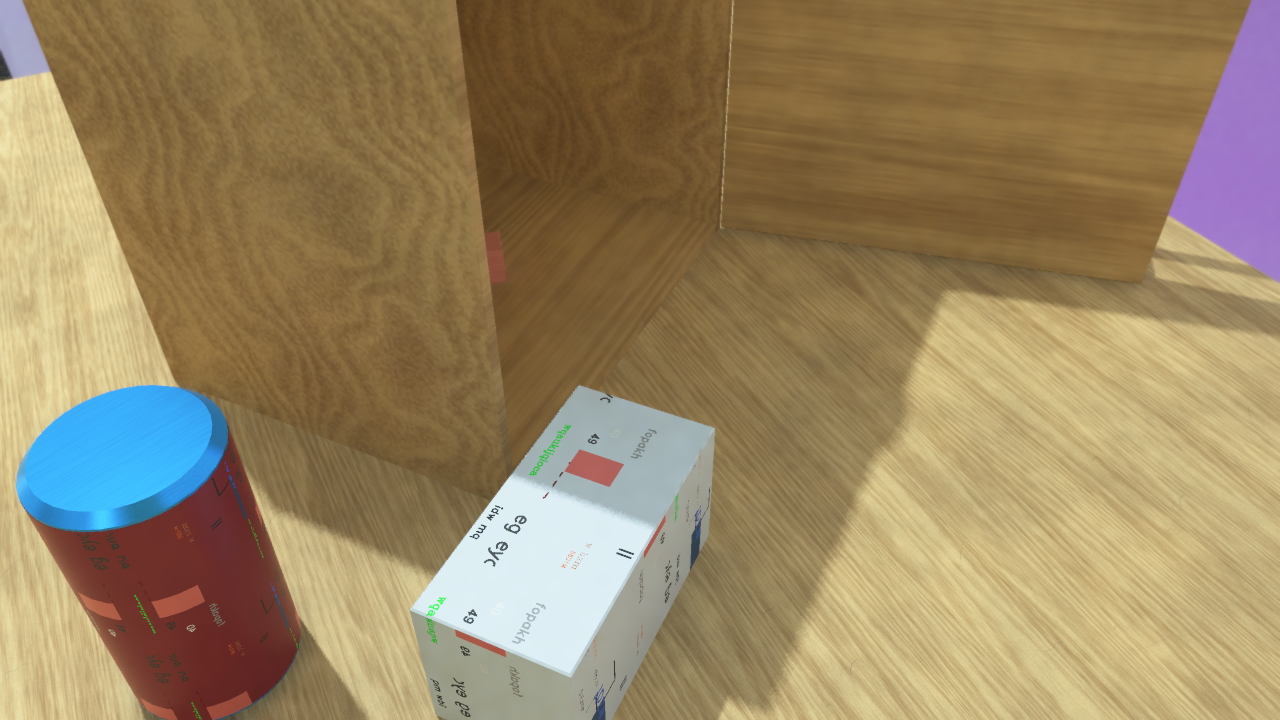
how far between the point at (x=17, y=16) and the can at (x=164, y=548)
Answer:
Approx. 3.099 meters
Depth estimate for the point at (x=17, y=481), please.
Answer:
Approx. 0.337 meters
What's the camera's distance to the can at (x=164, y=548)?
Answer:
Approx. 0.337 meters
